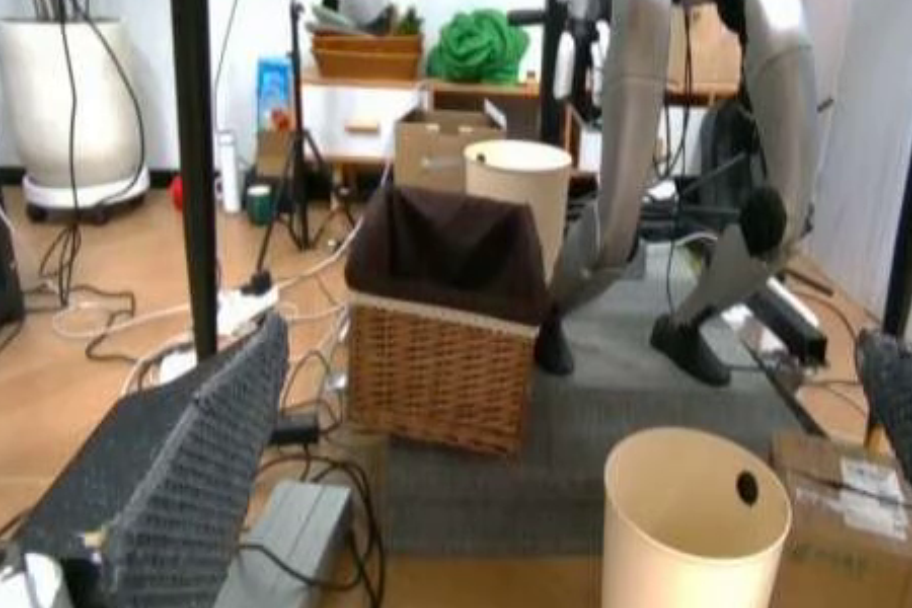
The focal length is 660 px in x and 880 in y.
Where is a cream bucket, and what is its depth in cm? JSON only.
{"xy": [694, 582], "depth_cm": 72.3}
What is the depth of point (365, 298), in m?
1.02
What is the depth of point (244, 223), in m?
2.38
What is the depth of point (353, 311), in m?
1.03
